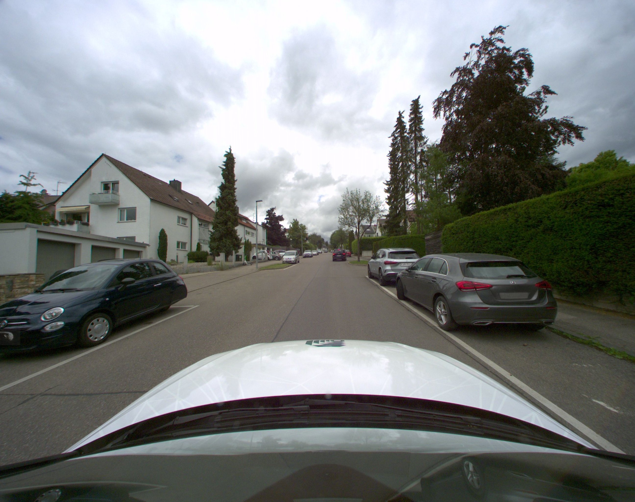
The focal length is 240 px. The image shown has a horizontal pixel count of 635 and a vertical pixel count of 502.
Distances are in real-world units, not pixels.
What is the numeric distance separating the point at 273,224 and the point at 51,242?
176 feet

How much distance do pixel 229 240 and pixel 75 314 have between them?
72.9ft

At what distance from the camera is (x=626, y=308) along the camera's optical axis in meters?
4.84

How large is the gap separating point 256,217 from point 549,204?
63.4 ft

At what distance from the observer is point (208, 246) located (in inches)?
983

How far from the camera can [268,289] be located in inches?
385

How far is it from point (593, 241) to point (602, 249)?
0.63 ft

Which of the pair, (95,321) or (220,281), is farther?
(220,281)

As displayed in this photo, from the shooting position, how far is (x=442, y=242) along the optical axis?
38.3ft

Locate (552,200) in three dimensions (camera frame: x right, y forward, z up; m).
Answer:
(5.68, 5.84, 1.20)

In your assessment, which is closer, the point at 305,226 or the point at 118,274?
the point at 118,274

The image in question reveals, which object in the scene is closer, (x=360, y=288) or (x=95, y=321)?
(x=95, y=321)

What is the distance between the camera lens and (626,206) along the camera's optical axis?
4.31 meters

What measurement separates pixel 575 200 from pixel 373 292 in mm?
5684

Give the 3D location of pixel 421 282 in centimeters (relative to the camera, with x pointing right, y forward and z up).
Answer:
(233, 554, -77)

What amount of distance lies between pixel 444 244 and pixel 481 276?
25.8 ft

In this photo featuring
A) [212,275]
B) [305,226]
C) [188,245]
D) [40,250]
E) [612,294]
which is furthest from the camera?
[305,226]

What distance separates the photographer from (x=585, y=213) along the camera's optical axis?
16.4ft

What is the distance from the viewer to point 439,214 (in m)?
20.2

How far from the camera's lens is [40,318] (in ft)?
12.4

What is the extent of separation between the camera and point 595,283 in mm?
5097

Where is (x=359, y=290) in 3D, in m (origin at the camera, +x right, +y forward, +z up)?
(1.41, 8.93, -1.53)

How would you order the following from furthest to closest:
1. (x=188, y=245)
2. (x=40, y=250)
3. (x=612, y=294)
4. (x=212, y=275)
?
(x=188, y=245)
(x=212, y=275)
(x=40, y=250)
(x=612, y=294)
